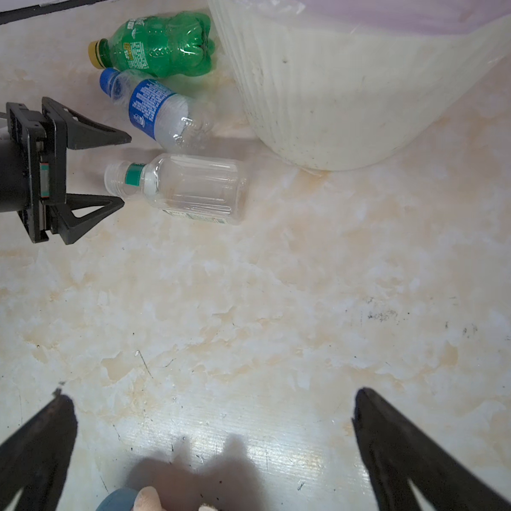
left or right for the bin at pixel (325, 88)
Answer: Right.
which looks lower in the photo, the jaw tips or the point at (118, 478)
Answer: The point at (118, 478).
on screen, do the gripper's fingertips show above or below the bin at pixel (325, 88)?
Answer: Below.
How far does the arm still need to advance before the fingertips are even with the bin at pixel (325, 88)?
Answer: 134 millimetres.
